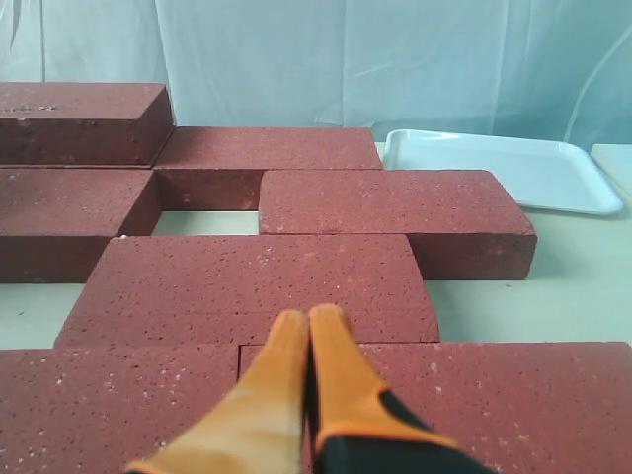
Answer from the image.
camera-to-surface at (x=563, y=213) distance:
0.530 m
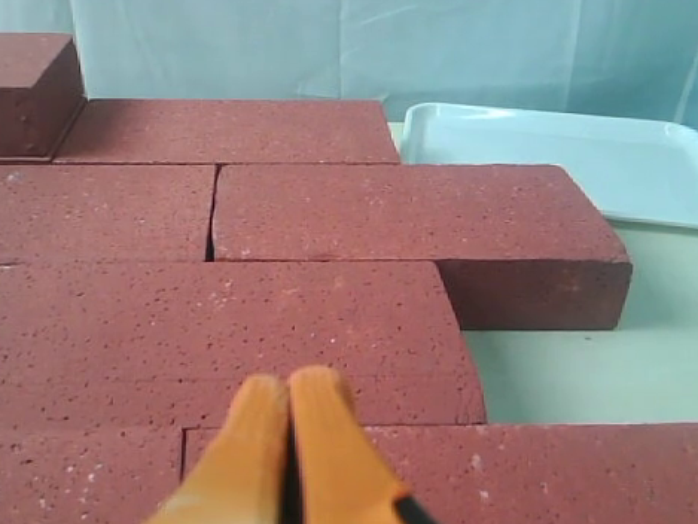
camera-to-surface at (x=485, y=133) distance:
0.678 m
